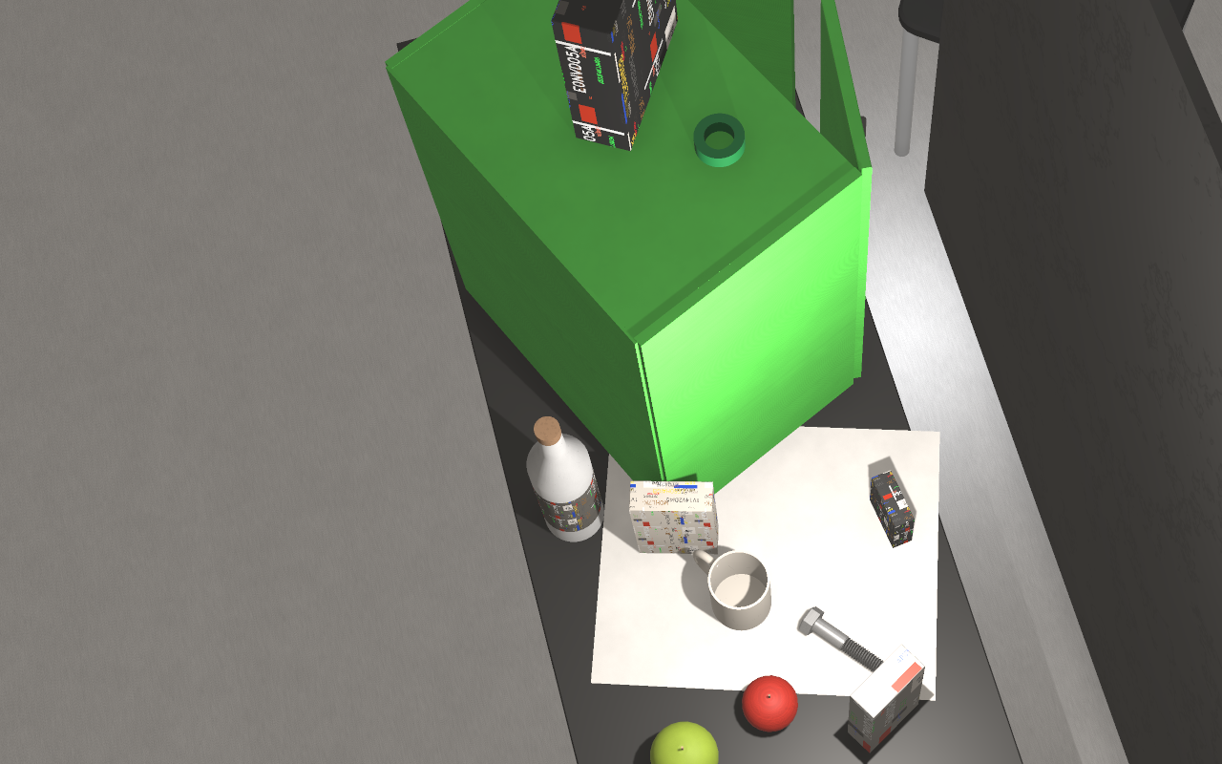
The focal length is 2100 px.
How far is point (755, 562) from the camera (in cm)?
255.5
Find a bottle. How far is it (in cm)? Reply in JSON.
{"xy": [564, 482], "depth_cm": 248.1}
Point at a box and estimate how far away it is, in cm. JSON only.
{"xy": [674, 517], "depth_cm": 251.1}
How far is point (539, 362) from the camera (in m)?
2.696
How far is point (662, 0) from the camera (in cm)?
217.5
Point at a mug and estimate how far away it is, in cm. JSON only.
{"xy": [737, 587], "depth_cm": 261.6}
